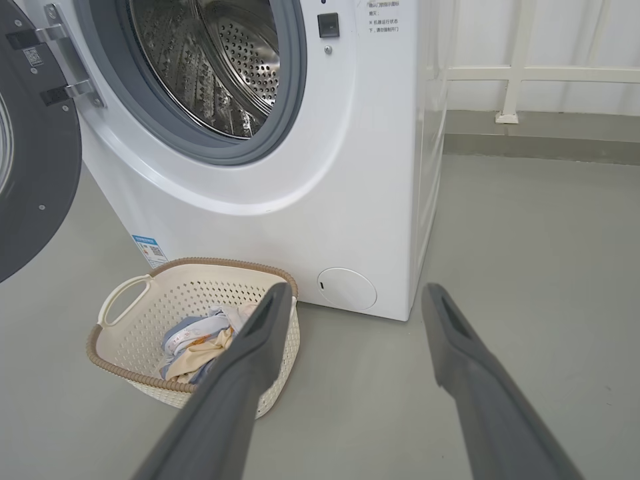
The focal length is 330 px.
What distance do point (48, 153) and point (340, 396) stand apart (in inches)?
21.04

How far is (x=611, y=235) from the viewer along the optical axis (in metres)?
0.655

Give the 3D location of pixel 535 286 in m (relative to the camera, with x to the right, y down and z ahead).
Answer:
(0.399, 0.087, 0.589)

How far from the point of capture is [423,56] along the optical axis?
313 millimetres

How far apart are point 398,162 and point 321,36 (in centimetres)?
15.3

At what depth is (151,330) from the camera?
0.575m

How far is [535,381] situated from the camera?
45.6 centimetres

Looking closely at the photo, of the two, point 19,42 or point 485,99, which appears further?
point 485,99

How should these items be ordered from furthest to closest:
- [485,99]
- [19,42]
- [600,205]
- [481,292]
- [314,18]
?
1. [485,99]
2. [600,205]
3. [481,292]
4. [19,42]
5. [314,18]

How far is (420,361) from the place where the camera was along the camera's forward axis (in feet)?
1.686

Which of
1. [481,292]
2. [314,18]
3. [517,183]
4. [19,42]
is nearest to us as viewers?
[314,18]

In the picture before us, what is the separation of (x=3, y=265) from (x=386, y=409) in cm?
56.4

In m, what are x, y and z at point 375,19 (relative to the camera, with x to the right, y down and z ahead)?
(0.050, -0.201, 0.295)

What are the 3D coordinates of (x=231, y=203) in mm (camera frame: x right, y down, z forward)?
(-143, -58, 546)

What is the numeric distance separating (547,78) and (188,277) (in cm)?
107.8

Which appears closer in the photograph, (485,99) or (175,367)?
(175,367)

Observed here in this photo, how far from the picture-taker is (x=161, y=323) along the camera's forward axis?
1.940ft

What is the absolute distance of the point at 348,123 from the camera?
370 mm

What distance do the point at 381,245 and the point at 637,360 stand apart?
423mm

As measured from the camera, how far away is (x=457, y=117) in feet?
3.556

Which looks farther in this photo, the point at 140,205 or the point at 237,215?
the point at 140,205

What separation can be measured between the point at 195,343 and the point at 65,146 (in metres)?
0.341

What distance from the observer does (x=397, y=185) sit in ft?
1.284
